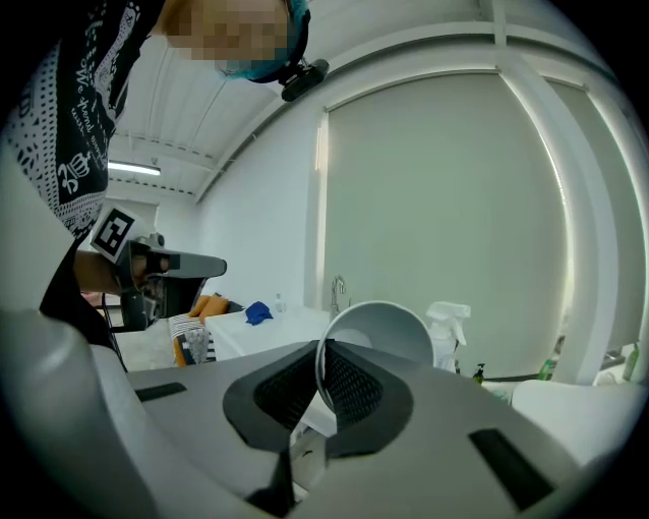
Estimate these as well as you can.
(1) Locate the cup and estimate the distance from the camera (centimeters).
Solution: (385, 332), 11.8 cm
